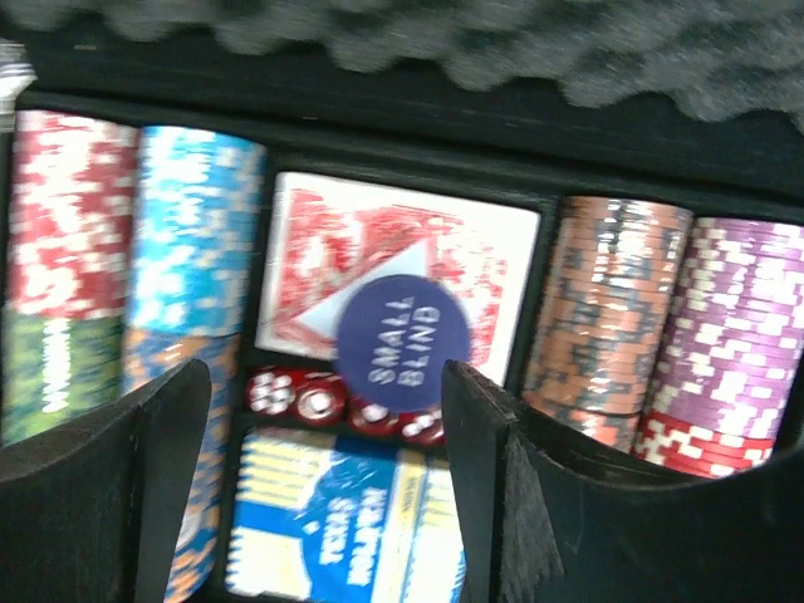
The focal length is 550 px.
Query: Looking at this frame, how far are the fingertips from the blue deck at pixel (344, 503) (cm)? Roughly is fine.
Result: 8 centimeters
Query: Whether the blue SMALL BLIND button at pixel (402, 342) is to the gripper's right. Write 1 for yes and 0 for no.
Result: 1
Query: Approach-axis distance from fingertips to the red card deck at pixel (319, 251), please. [cm] Roughly is fine.
Result: 6 centimeters
Query: How much reach is still needed along the approach axis to get level with the blue SMALL BLIND button at pixel (402, 342) (cm)? Roughly is fine.
Result: 3 centimeters
